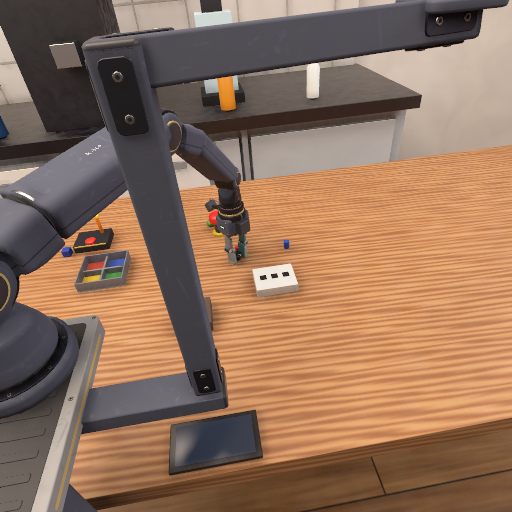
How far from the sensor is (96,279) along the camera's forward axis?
3.122ft

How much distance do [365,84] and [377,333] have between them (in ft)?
4.188

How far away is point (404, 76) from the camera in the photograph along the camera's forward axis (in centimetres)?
208.9

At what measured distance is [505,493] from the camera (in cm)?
113.5

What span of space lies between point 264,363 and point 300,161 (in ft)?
3.517

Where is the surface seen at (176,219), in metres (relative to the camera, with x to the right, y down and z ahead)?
(-0.060, -0.028, 0.271)

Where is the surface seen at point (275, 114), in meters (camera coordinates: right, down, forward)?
(0.075, -0.542, 1.373)

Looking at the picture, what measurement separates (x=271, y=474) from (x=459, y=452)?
39.01 inches

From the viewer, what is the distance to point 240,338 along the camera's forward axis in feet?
2.515

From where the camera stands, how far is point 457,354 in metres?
0.696

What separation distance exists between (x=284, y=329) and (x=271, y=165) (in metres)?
0.955

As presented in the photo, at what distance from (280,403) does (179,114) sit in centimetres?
121.2

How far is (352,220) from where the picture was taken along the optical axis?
3.578ft

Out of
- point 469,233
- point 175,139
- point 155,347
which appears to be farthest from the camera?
point 469,233

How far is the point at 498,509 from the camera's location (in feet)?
3.621

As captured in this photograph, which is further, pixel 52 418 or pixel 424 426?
pixel 424 426

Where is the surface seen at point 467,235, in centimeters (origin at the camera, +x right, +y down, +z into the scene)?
(58.4, -5.7, 99.0)

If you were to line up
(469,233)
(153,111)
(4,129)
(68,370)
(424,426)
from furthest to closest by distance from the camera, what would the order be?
(4,129)
(469,233)
(424,426)
(68,370)
(153,111)

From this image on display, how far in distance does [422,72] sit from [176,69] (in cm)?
233.6

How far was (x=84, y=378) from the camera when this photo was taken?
16.79 inches

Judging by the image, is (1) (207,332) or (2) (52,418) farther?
(2) (52,418)

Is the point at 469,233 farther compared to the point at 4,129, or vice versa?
the point at 4,129

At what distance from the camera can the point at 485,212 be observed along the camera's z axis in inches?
42.17
